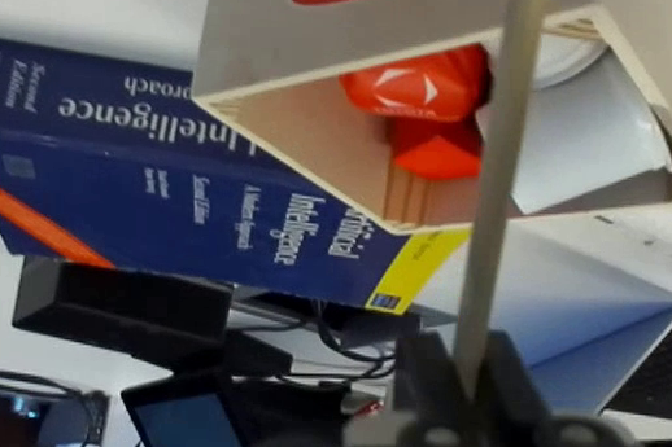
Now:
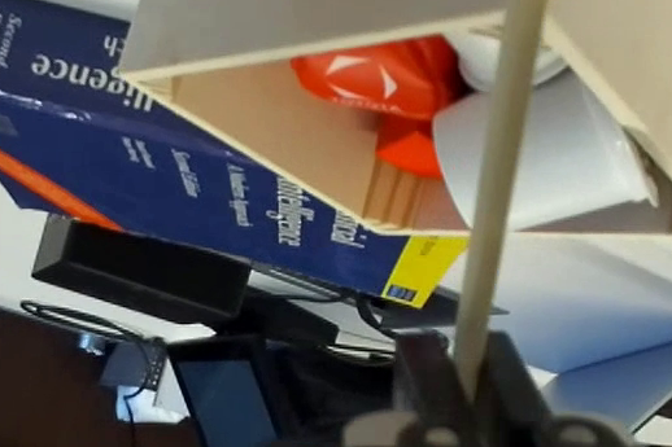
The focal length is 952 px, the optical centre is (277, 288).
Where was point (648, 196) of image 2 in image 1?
[666, 163]
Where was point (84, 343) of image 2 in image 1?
[18, 407]
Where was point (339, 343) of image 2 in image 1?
[293, 372]
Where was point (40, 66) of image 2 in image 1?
[67, 108]
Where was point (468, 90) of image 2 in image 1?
[491, 94]
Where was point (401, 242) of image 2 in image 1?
[400, 245]
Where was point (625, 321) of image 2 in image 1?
[573, 315]
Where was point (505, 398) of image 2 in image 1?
on the gripper
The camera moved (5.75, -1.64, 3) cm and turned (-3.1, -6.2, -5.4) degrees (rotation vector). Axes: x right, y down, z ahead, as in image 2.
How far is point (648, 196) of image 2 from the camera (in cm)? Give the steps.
In image 1: (666, 163)
Lens distortion: small
With the camera's turn undone = (666, 163) rotated by (3.1, 6.2, 5.4) degrees = (809, 147)
Shift in x = 809 - 648 = 161 px
Pixels from centre = 809 - 277 = 532 px
Depth = (focal length · move right - pixels from centre · move ahead) / shift = (952 · 5.75 - 532 · 3) / 161 = (5474 - 1596) / 161 = 3878 / 161 = 24.1 cm
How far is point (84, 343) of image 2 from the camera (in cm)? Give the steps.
In image 1: (18, 407)
Lens distortion: small
With the camera's turn undone = (18, 407) rotated by (3.1, 6.2, 5.4) degrees = (119, 333)
Shift in x = 119 - 84 = 35 px
Pixels from centre = 119 - 277 = -158 px
Depth = (focal length · move right - pixels from centre · move ahead) / shift = (952 · 5.75 - (-158) · 3) / 35 = (5474 - (-474)) / 35 = 5948 / 35 = 169.9 cm
